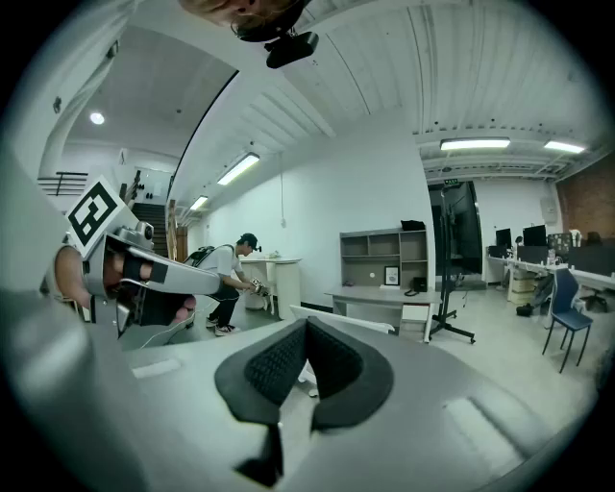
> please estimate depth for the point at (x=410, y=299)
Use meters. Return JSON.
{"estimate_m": 0.973}
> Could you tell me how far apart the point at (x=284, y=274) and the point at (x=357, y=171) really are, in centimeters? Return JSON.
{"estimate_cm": 152.0}
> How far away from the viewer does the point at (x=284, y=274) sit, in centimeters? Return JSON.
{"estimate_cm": 166.5}
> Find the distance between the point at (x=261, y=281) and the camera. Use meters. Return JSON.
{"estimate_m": 2.136}
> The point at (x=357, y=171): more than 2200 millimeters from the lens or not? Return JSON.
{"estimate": false}
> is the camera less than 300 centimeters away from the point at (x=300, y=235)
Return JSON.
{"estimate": true}
